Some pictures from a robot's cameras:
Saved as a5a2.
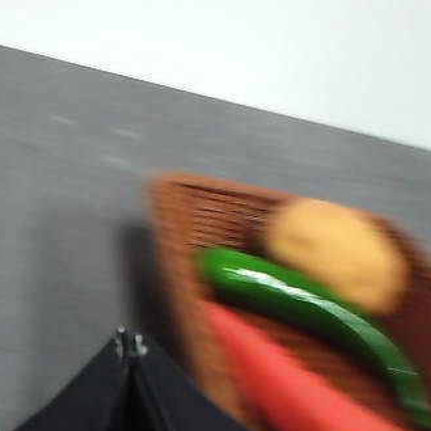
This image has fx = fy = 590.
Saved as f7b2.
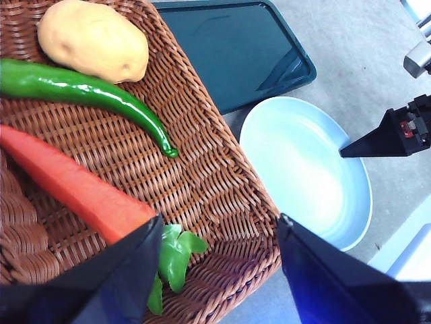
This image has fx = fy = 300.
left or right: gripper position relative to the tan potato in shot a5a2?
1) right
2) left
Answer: 2
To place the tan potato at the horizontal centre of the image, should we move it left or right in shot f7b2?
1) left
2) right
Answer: 2
